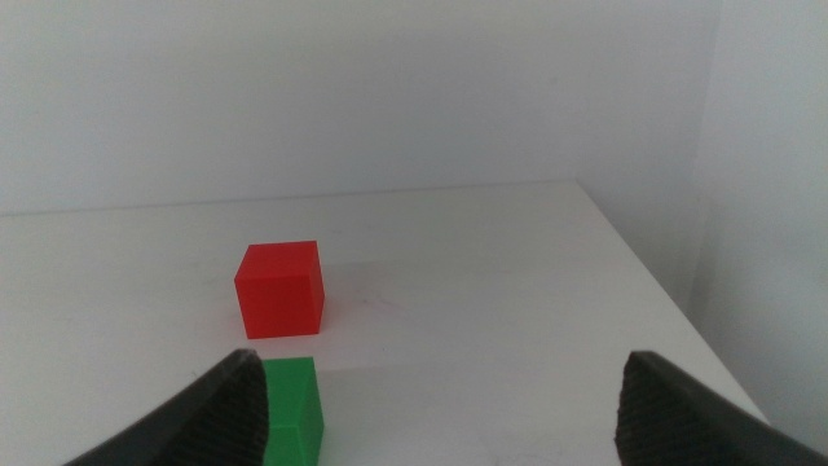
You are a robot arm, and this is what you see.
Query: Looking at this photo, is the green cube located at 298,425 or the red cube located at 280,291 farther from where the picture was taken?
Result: The red cube is farther.
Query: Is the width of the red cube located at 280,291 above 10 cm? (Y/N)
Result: N
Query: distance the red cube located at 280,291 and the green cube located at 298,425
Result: Looks like 14.1 cm.
